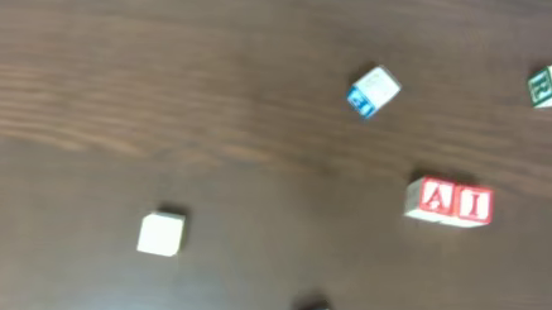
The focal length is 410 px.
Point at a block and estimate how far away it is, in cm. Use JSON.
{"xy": [375, 89], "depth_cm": 37.1}
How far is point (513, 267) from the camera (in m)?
0.373
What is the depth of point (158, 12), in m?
0.419
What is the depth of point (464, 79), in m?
0.405
